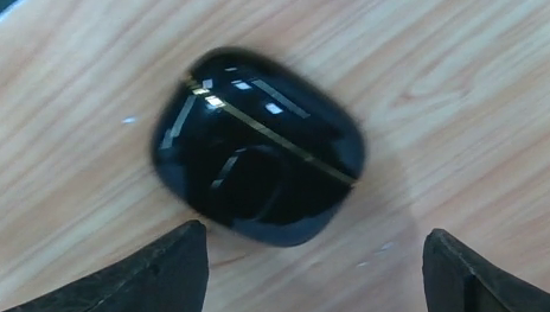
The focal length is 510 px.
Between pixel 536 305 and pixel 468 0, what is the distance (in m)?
0.091

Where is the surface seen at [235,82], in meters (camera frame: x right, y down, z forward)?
(-0.009, -0.017, 0.123)

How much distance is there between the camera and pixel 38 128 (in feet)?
0.474

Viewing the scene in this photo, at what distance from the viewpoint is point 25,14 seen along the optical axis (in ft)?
0.444

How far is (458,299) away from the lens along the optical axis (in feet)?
0.325

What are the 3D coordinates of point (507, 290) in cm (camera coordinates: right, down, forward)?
(4.4, 2.5, 9.0)

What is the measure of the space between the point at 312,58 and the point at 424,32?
3.3cm

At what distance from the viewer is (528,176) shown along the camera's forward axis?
0.157 metres

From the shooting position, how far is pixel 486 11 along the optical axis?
141 millimetres

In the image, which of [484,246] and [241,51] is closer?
[241,51]

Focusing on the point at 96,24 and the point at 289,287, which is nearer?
the point at 96,24

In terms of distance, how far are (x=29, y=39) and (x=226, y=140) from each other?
0.190 ft

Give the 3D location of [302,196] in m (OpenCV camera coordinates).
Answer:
(0.007, 0.010, 0.130)

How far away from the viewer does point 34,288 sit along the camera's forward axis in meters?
0.159

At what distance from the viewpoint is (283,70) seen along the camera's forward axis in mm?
130

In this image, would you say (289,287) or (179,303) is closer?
(179,303)

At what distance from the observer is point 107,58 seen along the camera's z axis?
5.50 inches

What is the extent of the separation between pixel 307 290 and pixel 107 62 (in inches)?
3.56

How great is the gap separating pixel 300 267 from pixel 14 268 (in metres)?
0.084

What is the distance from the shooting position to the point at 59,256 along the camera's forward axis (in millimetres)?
156

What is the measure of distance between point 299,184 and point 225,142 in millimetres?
21
